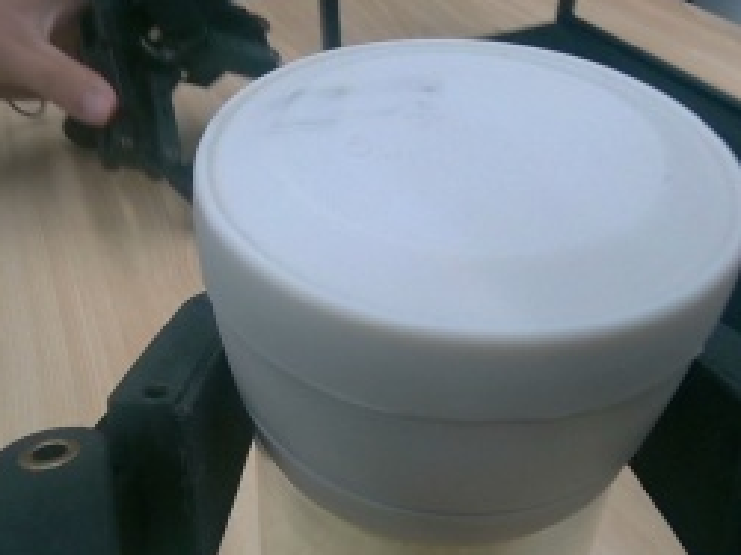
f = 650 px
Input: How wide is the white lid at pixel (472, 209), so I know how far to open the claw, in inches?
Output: Roughly 2.0 in
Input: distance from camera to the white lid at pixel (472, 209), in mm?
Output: Roughly 63 mm
